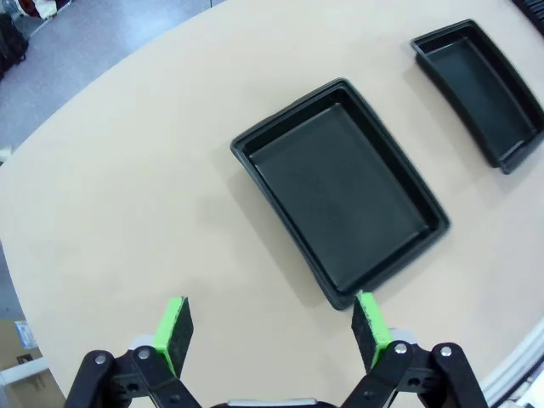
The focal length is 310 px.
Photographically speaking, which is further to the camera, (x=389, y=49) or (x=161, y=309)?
(x=389, y=49)

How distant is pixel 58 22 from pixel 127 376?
2.288 m

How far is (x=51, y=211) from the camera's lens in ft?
1.041

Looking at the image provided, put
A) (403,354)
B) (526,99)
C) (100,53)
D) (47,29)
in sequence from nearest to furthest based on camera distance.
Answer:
(403,354)
(526,99)
(100,53)
(47,29)

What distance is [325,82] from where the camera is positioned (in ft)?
1.045

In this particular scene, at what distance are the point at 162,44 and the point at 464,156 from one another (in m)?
0.395

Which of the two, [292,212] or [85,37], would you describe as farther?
[85,37]

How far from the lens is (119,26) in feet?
4.334

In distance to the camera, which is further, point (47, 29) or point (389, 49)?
point (47, 29)

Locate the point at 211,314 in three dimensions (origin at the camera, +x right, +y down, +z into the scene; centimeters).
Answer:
(-6.1, 10.7, 29.0)

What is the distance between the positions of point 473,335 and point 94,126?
514mm

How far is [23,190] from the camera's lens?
0.326 meters

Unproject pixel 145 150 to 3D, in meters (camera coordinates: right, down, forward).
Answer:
(-0.142, -0.064, 0.319)

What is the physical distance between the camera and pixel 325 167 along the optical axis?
30.4cm

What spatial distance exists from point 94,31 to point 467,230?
191.7cm

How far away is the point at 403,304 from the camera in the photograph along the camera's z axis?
11.05 inches

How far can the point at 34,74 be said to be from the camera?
4.367ft

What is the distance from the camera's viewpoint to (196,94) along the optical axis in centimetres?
32.6

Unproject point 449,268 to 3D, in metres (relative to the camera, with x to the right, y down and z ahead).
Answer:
(0.188, 0.064, 0.282)

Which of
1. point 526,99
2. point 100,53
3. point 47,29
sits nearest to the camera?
point 526,99

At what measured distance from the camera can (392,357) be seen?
91 mm

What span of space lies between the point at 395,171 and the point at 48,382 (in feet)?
5.397

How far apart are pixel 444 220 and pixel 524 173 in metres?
0.166
